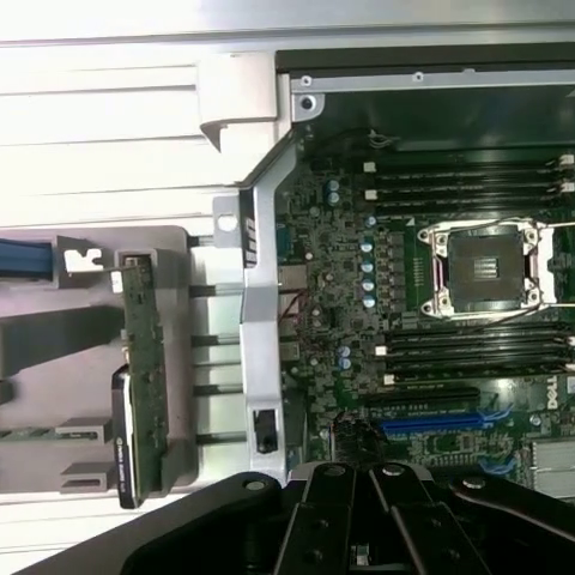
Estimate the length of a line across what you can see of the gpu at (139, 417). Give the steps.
Actual size ≈ 16.7 cm
Endpoints: (139, 254), (139, 506)
Size in the image = 506 - 254 = 252 px
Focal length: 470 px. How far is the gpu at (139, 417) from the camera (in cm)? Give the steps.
Distance from the camera = focal length × actual size / size in the image = 470 × 16.7 / 252 = 31.1 cm
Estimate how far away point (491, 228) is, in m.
0.36
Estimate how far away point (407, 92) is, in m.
0.22
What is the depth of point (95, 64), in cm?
36.8
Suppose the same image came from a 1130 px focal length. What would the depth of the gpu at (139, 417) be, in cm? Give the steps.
Distance from the camera = focal length × actual size / size in the image = 1130 × 16.7 / 252 = 74.9 cm
